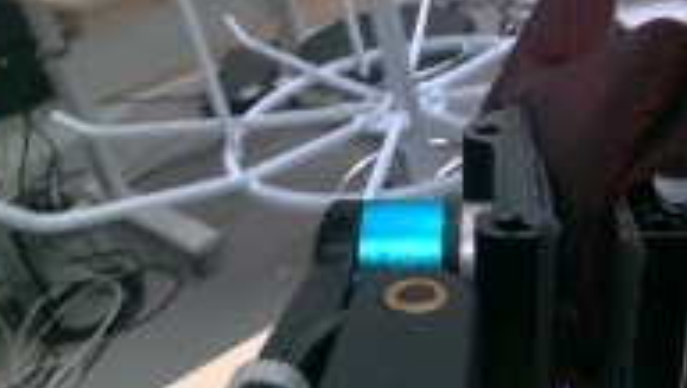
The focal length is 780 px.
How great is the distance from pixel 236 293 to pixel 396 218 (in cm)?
153.5

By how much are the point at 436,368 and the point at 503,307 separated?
21 mm

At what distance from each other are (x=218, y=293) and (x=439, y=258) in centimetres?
155.7

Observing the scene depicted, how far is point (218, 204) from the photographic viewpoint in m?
1.893

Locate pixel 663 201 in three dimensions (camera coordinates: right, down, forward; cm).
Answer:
(3.8, 0.1, 8.7)

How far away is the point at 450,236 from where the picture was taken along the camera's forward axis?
88 millimetres

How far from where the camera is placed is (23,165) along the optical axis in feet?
7.444

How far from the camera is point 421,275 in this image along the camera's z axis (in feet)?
0.253

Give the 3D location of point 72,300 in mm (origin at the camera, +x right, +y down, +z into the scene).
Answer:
(-528, 210, 1678)

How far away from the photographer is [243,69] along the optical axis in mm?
2429

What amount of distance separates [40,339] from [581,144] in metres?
1.641

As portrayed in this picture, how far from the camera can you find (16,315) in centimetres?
164.4

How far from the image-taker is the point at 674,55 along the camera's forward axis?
0.285ft

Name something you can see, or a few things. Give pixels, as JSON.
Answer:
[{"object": "band", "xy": [603, 129]}]

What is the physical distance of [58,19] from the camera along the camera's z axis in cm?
166.3
